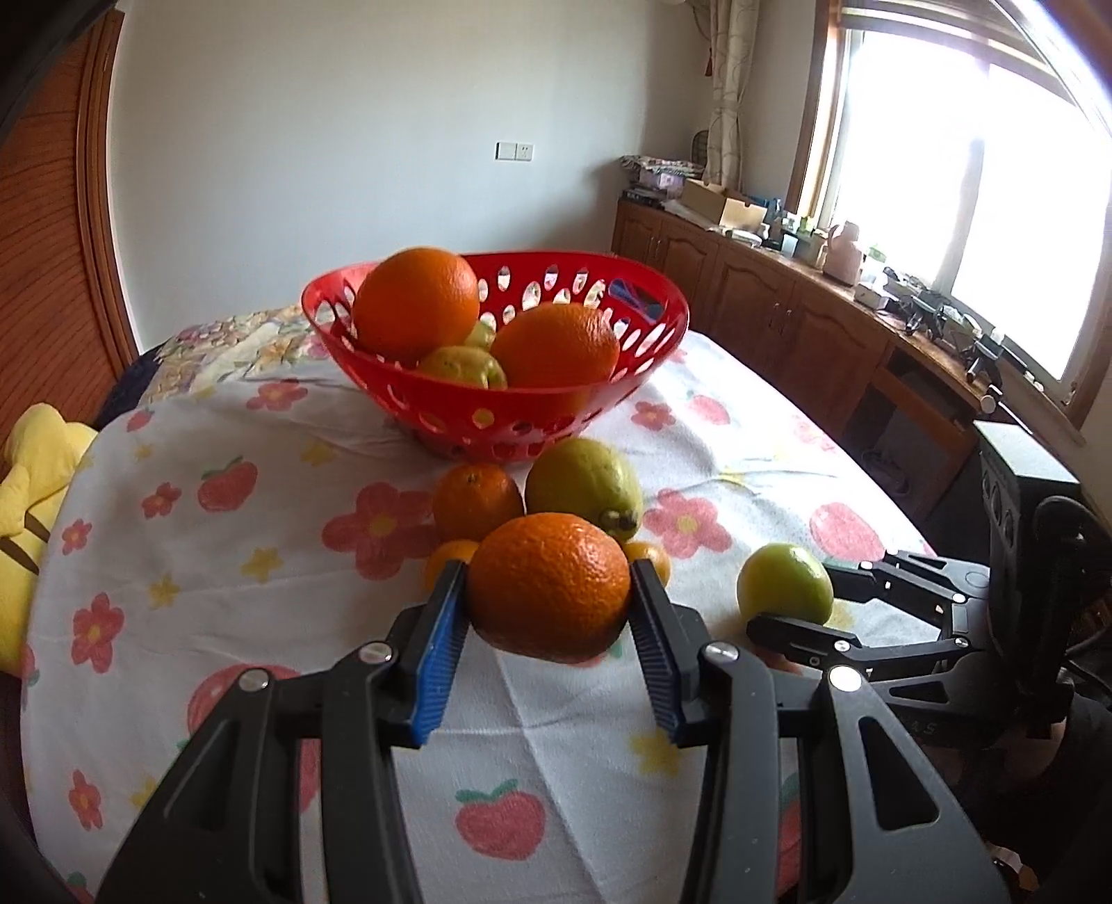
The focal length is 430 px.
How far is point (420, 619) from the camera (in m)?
0.089
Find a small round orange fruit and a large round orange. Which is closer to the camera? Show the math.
Small round orange fruit: at (477, 500), depth: about 19.8 cm
Large round orange: at (546, 578), depth: about 9.7 cm
Comparison: 9.7 < 19.8
Answer: large round orange
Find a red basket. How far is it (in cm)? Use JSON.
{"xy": [461, 422], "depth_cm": 20.0}
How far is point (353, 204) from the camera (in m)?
1.463
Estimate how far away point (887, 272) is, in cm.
108.1
